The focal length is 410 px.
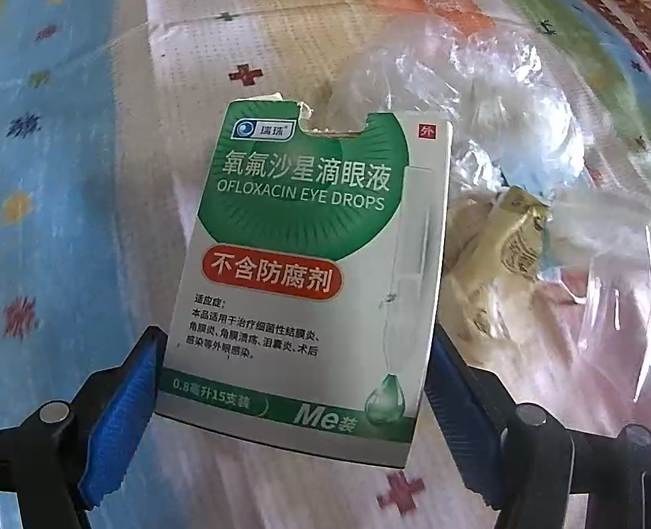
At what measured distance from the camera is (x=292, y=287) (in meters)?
0.102

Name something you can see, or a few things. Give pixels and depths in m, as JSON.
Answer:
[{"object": "striped cloth", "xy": [33, 110], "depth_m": 0.192}, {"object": "eye-drop box", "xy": [307, 270], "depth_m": 0.102}]

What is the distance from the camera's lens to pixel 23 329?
0.148 m

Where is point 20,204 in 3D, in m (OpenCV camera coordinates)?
(-0.158, -0.028, 0.169)

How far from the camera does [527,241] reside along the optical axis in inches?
6.91

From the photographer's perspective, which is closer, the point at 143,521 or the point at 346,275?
the point at 346,275

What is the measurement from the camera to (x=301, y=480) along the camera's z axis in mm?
146

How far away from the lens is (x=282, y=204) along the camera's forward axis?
106 mm

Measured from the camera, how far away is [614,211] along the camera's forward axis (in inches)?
7.09

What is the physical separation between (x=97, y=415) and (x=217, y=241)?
5.5 centimetres

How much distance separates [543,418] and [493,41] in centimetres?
18.4

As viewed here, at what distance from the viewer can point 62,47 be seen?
216 mm

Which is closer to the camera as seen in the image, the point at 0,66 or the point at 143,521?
the point at 143,521

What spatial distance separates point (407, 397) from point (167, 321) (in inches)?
4.33

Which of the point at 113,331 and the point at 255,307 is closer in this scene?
the point at 255,307

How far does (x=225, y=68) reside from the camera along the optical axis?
0.222 metres

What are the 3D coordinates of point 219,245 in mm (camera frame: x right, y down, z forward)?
(-28, -5, 107)

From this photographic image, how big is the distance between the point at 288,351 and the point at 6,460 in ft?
0.232
